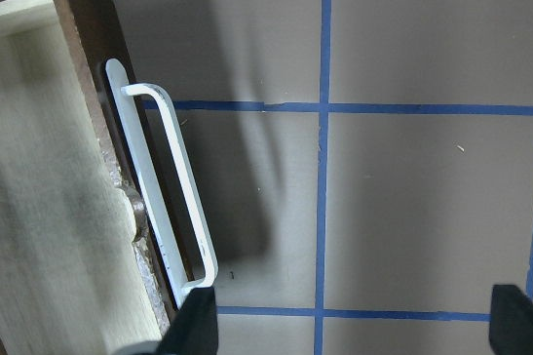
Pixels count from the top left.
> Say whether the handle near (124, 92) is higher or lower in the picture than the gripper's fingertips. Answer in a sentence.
The handle near (124, 92) is higher in the picture.
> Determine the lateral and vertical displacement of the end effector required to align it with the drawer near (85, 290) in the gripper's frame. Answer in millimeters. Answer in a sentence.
Move the gripper 224 millimeters to the left and 103 millimeters down.
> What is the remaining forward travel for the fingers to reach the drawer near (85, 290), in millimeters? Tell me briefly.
223 millimeters or so.
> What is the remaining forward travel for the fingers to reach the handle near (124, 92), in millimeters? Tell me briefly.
181 millimeters or so.
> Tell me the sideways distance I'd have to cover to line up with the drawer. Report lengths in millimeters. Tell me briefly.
Around 224 millimeters to the left.
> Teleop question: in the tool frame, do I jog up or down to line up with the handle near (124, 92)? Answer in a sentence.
It's up in the gripper's frame.
